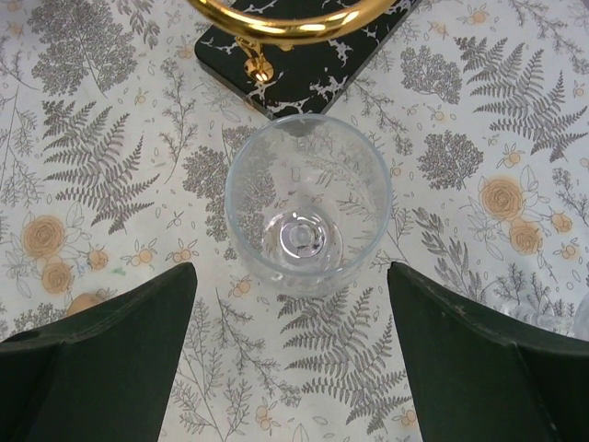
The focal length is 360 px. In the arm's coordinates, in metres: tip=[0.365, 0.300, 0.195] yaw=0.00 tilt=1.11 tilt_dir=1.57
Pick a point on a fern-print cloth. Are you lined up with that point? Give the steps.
Fern-print cloth: pixel (121, 137)
Spot straight below the gripper: (293, 292)
Offset right in the picture ≈ -0.167 m
Offset up in the picture ≈ 0.147 m
Picture right, in the arm's axes = (cos(yaw), sin(yaw)) = (cos(0.00), sin(0.00)) = (1.000, 0.000)
Picture up, in the arm's axes = (-sin(yaw), cos(yaw)) = (0.000, 1.000)
Move = offset right × picture right + offset up × picture up = -0.167 × (1.000, 0.000) + 0.147 × (0.000, 1.000) = (-0.167, 0.147) m
Goal = tip + move = (0.365, 0.300) + (-0.167, 0.147) = (0.198, 0.447) m
Distance to move = √((-0.167)² + 0.147²) = 0.222 m
Lined up (within 0.02 m)? 0.222 ≥ 0.02, so no
